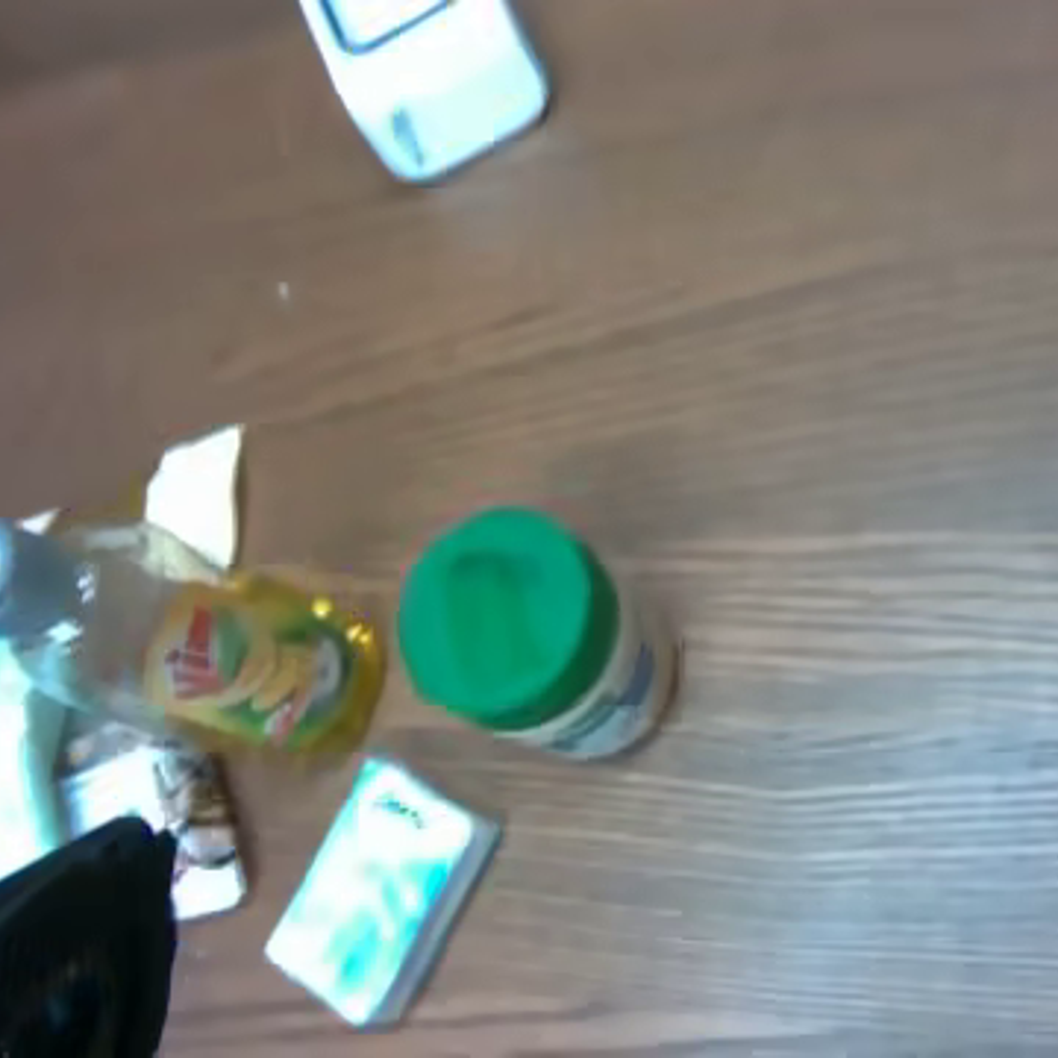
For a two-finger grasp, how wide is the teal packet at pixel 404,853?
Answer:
Around 5.3 centimeters.
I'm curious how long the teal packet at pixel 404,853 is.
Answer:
Around 7.7 centimeters.
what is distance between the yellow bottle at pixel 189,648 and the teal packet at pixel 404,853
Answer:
Around 10.0 centimeters.
